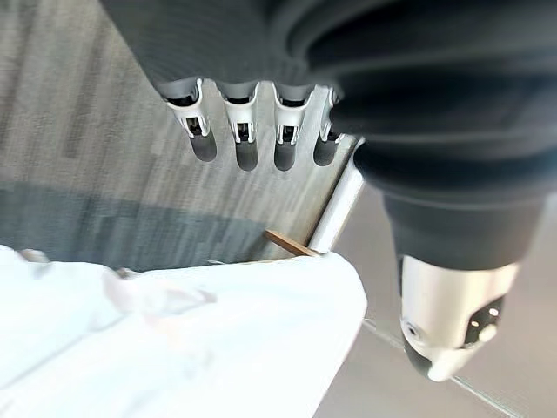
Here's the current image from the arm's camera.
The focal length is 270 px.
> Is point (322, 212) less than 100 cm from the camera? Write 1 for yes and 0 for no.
0
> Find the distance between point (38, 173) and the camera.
0.564 m
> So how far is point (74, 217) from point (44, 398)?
0.532 m
